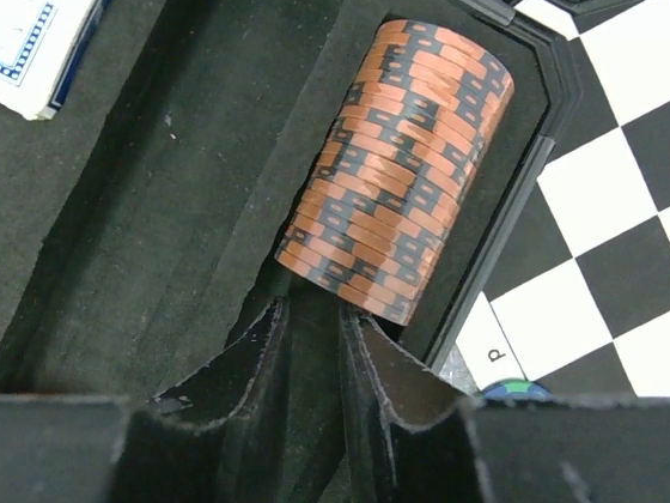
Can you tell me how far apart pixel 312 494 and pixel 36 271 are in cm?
9.6

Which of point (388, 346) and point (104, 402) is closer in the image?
point (104, 402)

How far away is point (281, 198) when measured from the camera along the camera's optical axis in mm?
133

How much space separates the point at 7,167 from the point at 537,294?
18.0 centimetres

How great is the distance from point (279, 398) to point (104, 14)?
0.10 metres

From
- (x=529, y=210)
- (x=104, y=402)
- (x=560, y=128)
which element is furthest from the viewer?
(x=529, y=210)

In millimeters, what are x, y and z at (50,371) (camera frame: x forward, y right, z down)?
(149, -84, 35)

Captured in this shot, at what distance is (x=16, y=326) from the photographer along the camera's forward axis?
0.13 m

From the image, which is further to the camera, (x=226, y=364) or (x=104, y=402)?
(x=226, y=364)

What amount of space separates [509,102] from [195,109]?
0.09 m

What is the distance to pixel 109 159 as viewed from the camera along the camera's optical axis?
13.9cm

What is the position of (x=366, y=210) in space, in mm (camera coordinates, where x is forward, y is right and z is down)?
(120, 7, -10)

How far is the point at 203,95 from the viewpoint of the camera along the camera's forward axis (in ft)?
0.50

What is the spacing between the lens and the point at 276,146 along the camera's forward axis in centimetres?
13.2

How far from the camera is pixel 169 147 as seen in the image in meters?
0.15

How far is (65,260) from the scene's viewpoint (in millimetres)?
140

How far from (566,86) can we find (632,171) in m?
0.08

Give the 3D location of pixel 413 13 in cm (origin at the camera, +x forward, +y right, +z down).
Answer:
(13.5, 2.0, -6.2)

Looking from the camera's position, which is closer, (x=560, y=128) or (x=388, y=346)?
(x=388, y=346)

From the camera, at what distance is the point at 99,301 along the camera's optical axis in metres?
0.15

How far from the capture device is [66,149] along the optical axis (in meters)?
0.13

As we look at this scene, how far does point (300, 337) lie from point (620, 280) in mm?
130

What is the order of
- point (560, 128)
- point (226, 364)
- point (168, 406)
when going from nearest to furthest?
1. point (168, 406)
2. point (226, 364)
3. point (560, 128)
